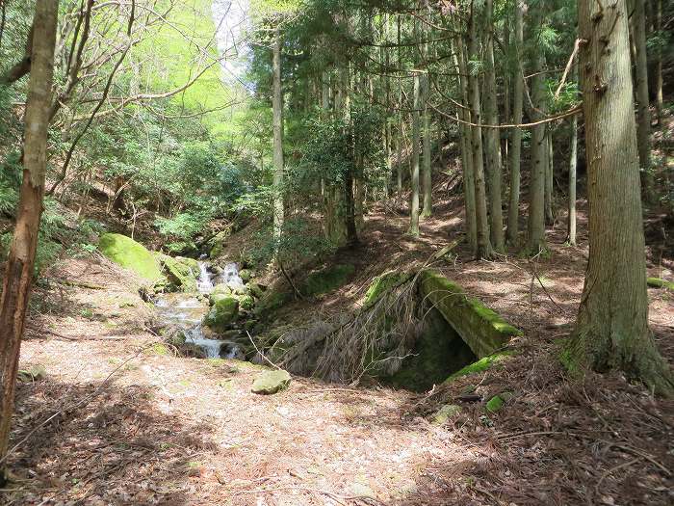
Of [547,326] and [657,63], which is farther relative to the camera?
[657,63]

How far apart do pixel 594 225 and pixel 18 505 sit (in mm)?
4498

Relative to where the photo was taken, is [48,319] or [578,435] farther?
[48,319]

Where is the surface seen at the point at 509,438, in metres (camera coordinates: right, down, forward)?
(1.28, 1.36, 2.77)

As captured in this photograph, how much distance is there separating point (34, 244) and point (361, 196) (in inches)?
371

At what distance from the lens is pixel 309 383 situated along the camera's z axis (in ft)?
15.4

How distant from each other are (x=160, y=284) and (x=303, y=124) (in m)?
7.35

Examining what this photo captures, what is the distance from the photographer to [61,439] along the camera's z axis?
296cm

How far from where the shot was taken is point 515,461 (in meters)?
2.53

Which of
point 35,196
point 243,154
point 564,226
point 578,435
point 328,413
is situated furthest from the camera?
point 243,154

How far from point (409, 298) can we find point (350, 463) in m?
3.60

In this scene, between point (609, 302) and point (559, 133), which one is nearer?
point (609, 302)

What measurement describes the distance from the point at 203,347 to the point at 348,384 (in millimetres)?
4650

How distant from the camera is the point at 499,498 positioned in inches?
87.6

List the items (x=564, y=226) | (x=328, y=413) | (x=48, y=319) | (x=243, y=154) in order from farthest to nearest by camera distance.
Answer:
(x=243, y=154)
(x=564, y=226)
(x=48, y=319)
(x=328, y=413)

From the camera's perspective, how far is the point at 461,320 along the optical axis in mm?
5250

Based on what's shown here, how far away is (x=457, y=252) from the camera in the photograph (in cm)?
862

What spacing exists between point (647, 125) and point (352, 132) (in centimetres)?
743

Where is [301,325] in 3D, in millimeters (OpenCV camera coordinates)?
(-678, 1393, 7238)

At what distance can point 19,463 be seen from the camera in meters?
2.62

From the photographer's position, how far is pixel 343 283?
33.3 feet

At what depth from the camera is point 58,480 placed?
2490mm

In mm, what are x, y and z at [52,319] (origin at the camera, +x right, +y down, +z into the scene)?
(-4667, 1090, 6156)
